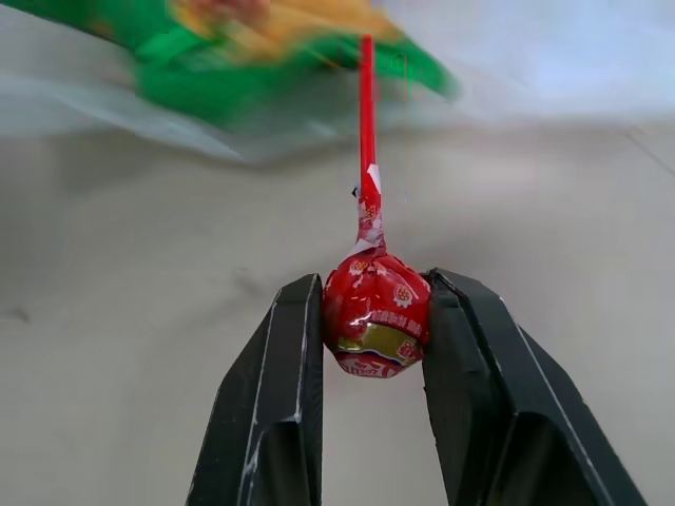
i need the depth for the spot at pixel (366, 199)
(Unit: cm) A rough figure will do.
About 10 cm
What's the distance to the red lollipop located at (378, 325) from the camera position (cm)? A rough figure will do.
About 8 cm
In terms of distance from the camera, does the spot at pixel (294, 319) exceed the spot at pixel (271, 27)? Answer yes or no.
No
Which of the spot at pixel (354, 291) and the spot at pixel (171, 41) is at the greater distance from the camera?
The spot at pixel (171, 41)
